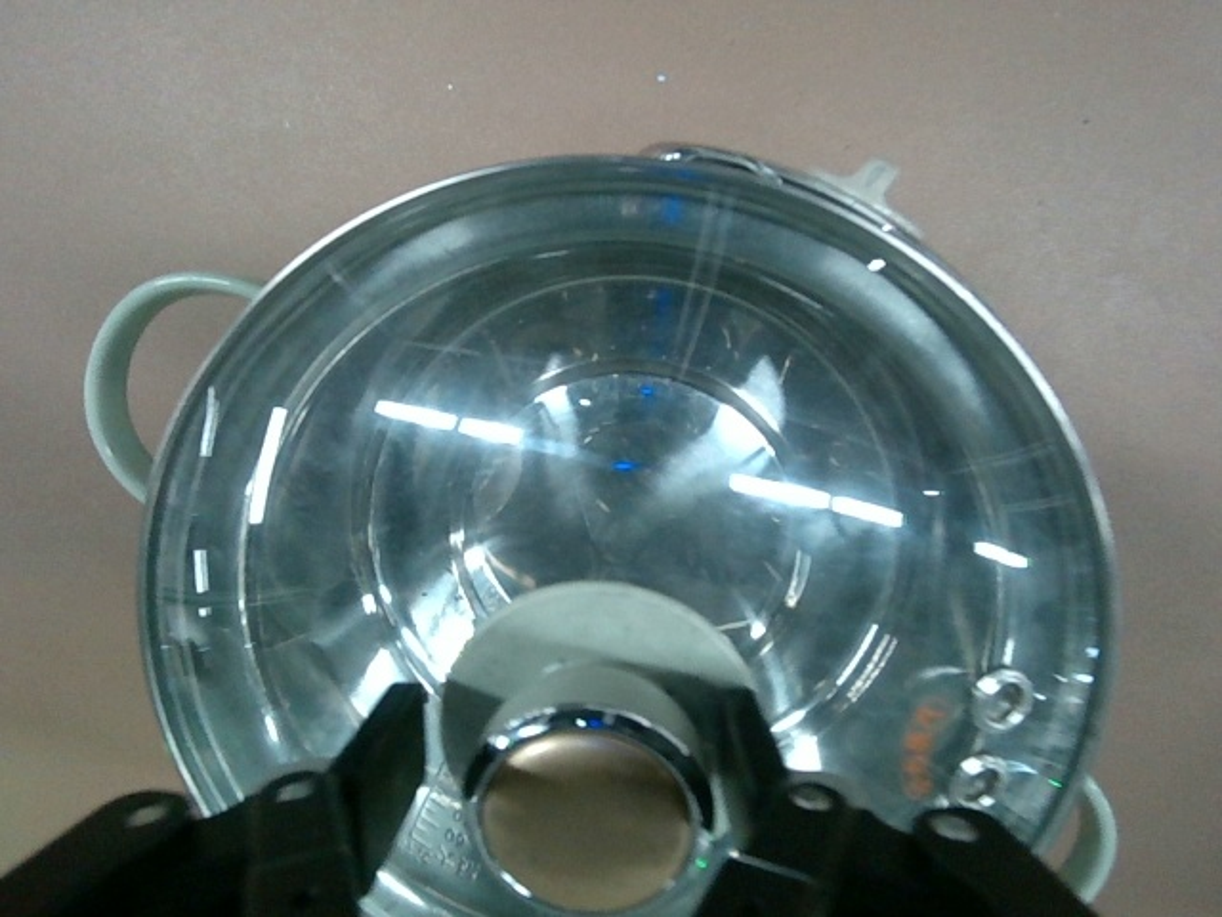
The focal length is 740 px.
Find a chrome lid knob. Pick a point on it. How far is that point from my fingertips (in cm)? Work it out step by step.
Where the fingertips would meet: at (570, 746), depth ~ 16.4 cm
Chrome lid knob: at (583, 812), depth ~ 13.0 cm
Forward = object depth - fingertip depth = 13.0 - 16.4 = -3.4 cm
Right of the fingertips ~ 0.4 cm
Down from the fingertips ~ -0.1 cm
Total distance = sqrt(forward**2 + right**2 + down**2) = sqrt((-3.4)**2 + 0.4**2 + (-0.1)**2) = 3.4 cm
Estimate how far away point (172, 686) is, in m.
0.192
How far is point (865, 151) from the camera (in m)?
0.274
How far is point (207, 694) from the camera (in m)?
0.198
